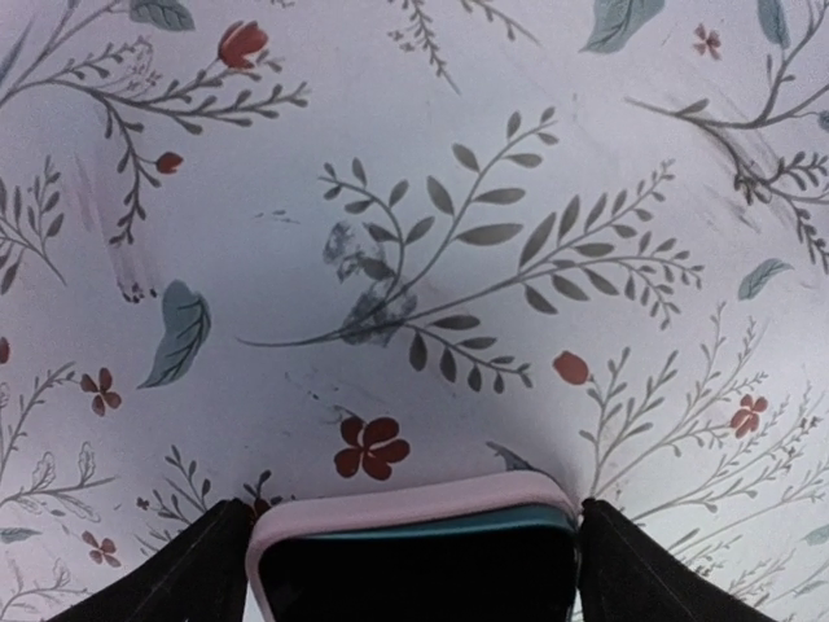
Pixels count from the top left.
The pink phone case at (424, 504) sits 12 mm from the gripper's fingertips.
